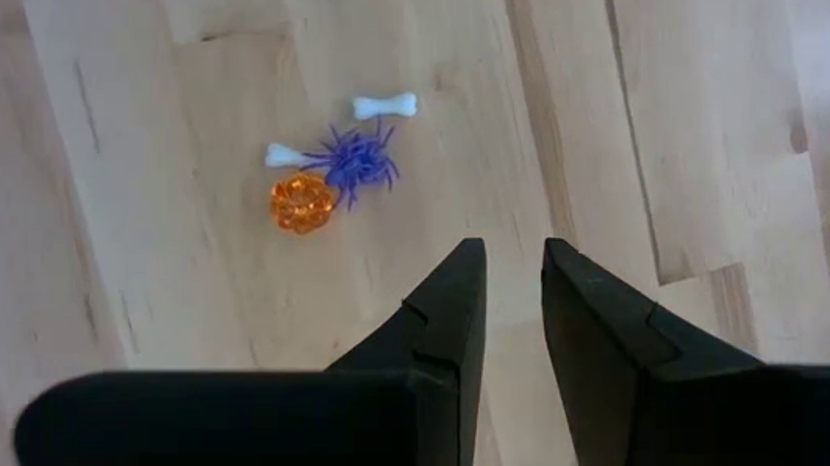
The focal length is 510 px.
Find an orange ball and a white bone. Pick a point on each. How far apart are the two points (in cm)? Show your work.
Orange ball: at (302, 197), depth ≈ 19.3 cm
White bone: at (400, 105), depth ≈ 20.3 cm
Difference in the image plane ≈ 5.1 cm
Depth difference = 20.3 − 19.3 = 1.0 cm
Total distance = √(difference in the image plane² + depth difference²) = √(5.1² + 1.0²) = 5.2 cm
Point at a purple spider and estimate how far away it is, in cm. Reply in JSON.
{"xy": [358, 161], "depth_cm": 19.8}
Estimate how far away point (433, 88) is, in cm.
20.8
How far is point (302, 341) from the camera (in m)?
0.204
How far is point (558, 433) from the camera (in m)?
0.224
